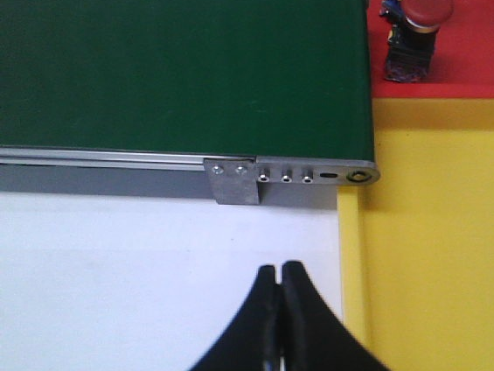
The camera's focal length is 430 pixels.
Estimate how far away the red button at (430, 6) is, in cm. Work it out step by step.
True size ≈ 3.7 cm
Opposite edges: (401, 6), (452, 6)
Apparent size = 452 - 401 = 51 px
Depth = focal length · true size / apparent size = 430 · 3.7 / 51 = 31.2 cm
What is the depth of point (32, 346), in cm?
29.9
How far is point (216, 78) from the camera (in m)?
0.31
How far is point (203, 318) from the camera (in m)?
0.30
